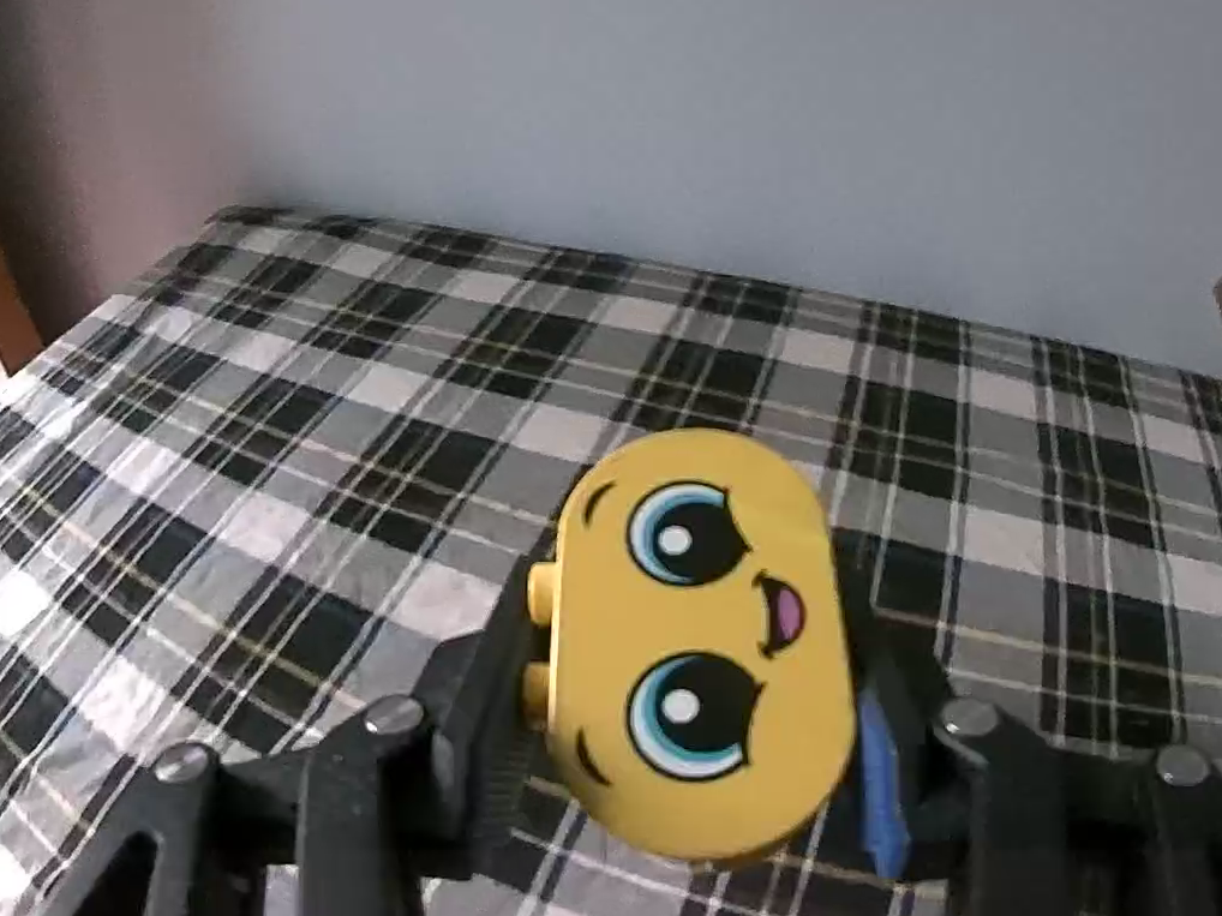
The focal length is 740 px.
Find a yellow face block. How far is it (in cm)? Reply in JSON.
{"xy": [700, 713], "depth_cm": 8.3}
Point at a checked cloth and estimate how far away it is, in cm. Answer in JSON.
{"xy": [286, 470], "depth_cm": 21.0}
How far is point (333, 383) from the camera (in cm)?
24.5
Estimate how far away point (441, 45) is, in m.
0.286
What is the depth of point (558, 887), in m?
0.121
